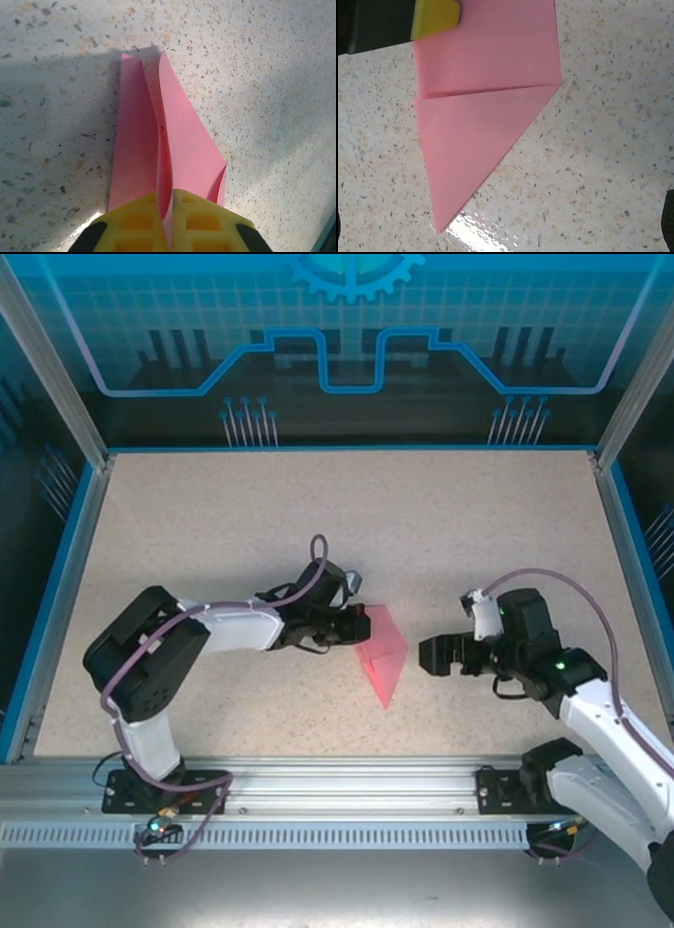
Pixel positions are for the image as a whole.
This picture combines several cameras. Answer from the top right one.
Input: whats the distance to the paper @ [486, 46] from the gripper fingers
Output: About 6.0 inches
